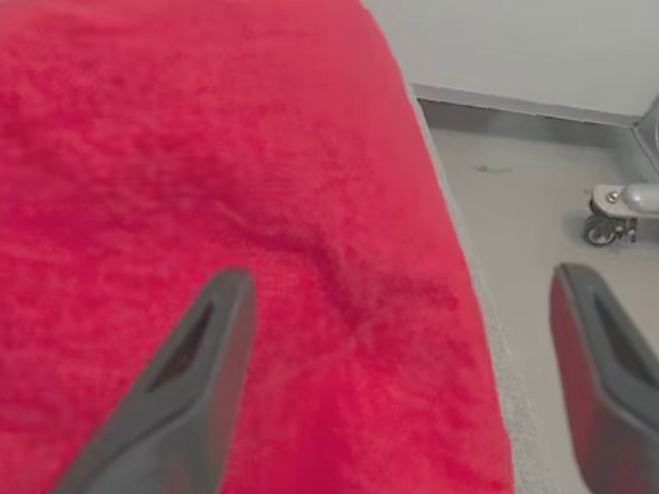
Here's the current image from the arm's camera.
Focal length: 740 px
Distance of the surface at 578,74 from the lens?
79.2cm
what is distance of the surface at 508,2 to the camera
70.9cm
Need depth of the surface at 565,81 from the camera.
79.6cm
Is the surface at 589,54 less than 40cm out from the lens?
No
Along the viewing direction, how far away is the surface at 475,17?
71.8cm
Not the pixel distance, the real one: how far is the surface at 578,74 from the surface at 508,2?
13.9cm
